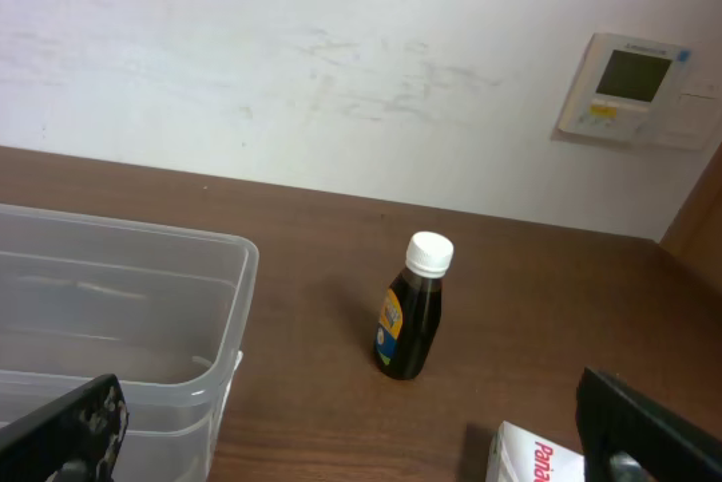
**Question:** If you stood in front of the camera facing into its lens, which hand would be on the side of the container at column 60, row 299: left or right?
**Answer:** Right.

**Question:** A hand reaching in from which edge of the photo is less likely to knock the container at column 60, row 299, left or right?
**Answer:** Right.

